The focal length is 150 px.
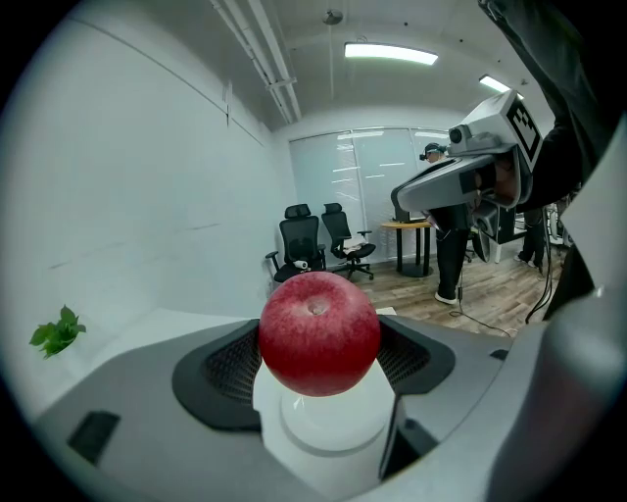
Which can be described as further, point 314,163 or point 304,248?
point 314,163

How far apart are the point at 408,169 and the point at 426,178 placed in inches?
116.72

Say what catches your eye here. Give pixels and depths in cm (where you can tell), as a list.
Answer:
- white plate (333, 432)
- red apple (318, 334): 5.8 cm

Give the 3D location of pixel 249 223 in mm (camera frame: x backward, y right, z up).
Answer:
(-1397, -662, 260)

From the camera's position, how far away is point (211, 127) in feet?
2.69

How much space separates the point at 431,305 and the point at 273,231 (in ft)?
6.98

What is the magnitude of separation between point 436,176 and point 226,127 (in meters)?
1.67

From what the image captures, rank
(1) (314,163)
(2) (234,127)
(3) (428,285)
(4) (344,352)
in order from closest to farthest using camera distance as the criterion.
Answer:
(4) (344,352), (2) (234,127), (3) (428,285), (1) (314,163)

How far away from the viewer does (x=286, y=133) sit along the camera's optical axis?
7.280 feet

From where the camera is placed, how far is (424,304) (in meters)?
1.32

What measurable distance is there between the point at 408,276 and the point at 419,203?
88.64 inches

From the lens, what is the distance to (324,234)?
260.2 cm

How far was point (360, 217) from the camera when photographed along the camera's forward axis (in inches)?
98.03

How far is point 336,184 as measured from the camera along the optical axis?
2.40m

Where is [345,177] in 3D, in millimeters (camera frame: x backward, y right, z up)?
(-2362, 515, 1218)

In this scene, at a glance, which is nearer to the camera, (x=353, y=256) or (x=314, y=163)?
(x=353, y=256)

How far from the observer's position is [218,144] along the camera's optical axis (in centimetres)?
94.0

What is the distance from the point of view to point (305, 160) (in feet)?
7.67
